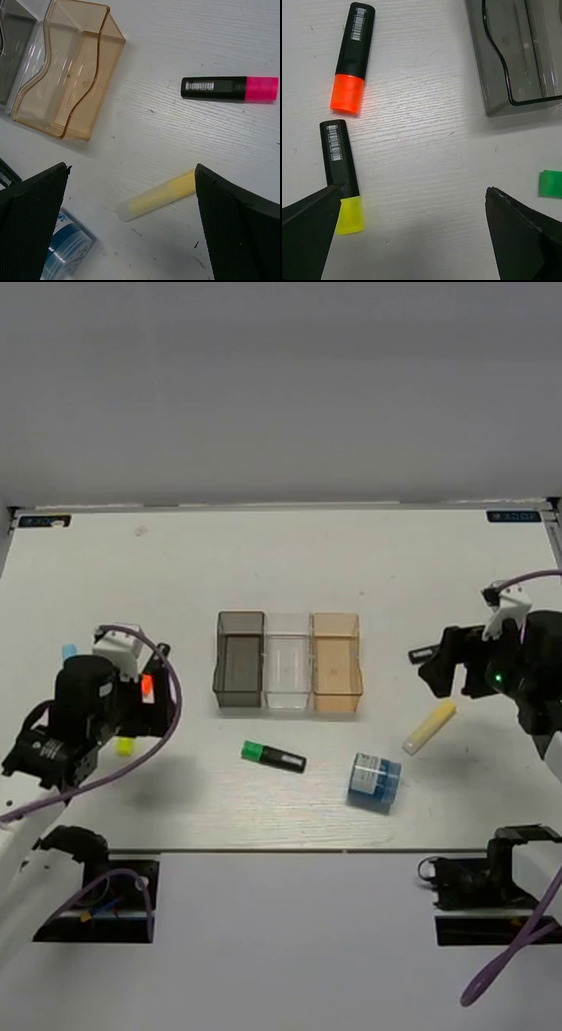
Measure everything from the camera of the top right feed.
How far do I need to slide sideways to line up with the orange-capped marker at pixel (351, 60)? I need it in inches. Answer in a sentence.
The TCP must translate sideways to align with the orange-capped marker at pixel (351, 60), by 2.3 inches to the left.
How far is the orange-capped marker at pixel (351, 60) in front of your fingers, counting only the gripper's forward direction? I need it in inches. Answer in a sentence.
The orange-capped marker at pixel (351, 60) lies ahead of the gripper tips, along the gripper axis, by 5.6 inches.
